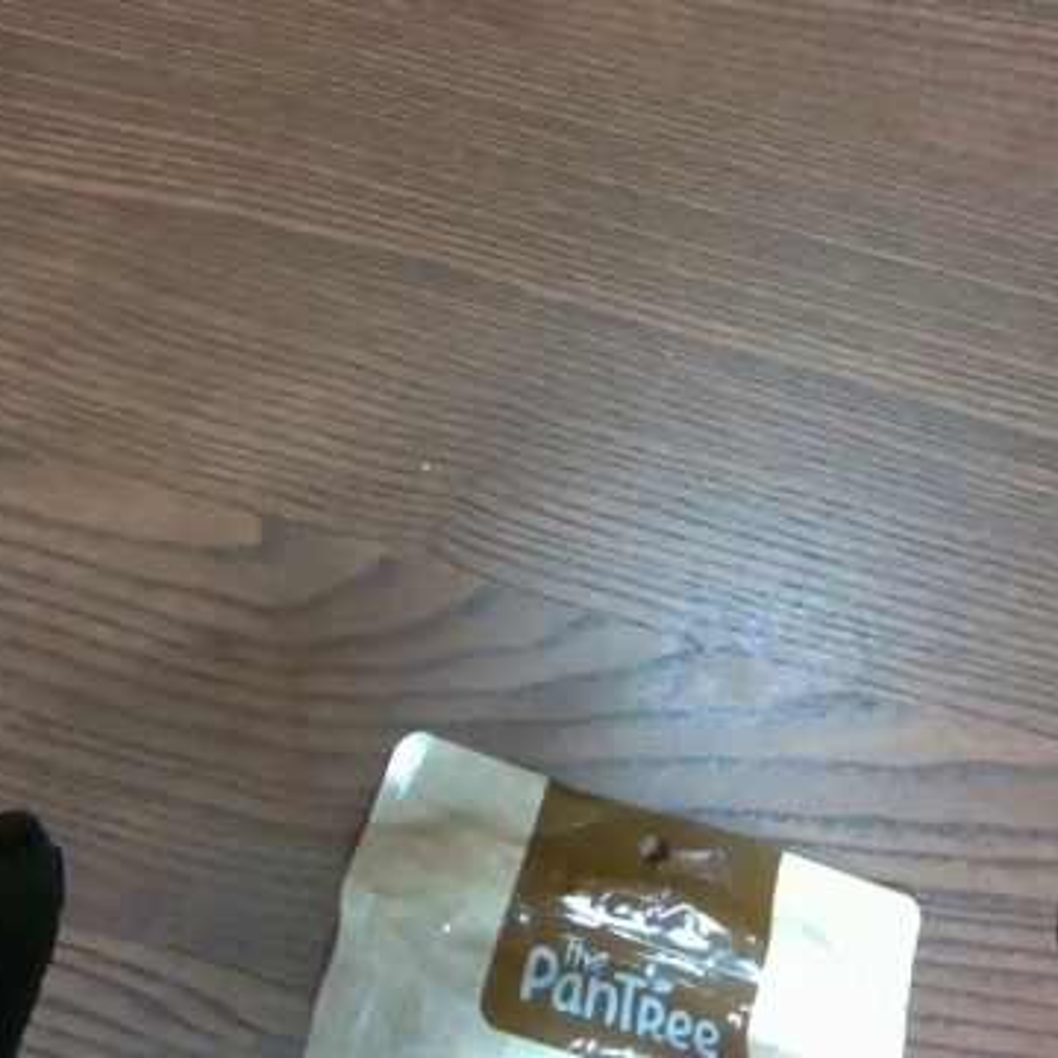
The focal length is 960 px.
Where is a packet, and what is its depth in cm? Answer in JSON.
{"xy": [574, 924], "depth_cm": 24.9}
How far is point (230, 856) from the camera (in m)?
0.266
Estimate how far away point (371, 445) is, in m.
0.284
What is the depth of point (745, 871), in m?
0.262
